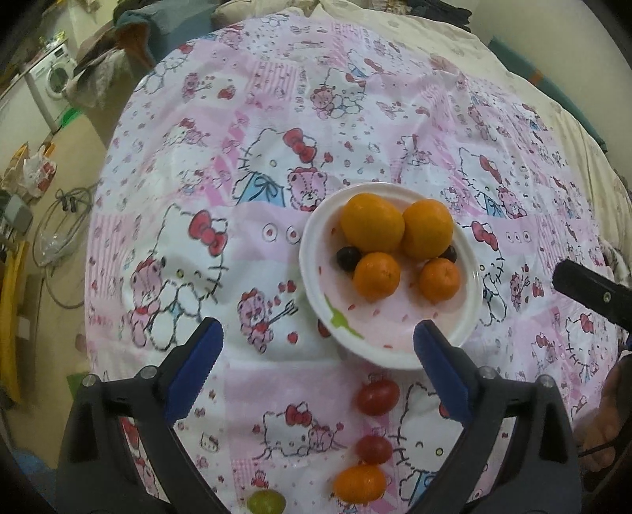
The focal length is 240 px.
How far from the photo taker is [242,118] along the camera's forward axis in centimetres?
29.1

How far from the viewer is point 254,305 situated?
0.196m

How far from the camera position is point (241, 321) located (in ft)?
0.623

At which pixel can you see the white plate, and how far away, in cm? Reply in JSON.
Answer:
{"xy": [472, 305], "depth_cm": 21.4}

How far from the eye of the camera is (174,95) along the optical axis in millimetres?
253

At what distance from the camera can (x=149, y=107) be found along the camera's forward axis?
9.12 inches

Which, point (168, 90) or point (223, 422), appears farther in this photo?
point (168, 90)

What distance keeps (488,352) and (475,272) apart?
0.091m

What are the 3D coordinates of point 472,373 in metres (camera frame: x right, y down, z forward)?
(0.054, 0.041, 0.064)

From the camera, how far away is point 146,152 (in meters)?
0.245

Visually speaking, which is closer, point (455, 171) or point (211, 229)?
point (211, 229)

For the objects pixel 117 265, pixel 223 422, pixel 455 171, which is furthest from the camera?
pixel 455 171

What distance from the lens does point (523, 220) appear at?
0.911 ft

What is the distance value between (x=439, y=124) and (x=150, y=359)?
525 millimetres

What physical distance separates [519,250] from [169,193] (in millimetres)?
447

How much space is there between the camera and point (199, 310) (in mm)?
187

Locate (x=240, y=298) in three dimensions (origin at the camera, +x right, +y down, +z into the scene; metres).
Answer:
(-0.065, 0.038, 0.197)

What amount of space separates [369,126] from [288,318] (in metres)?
0.276
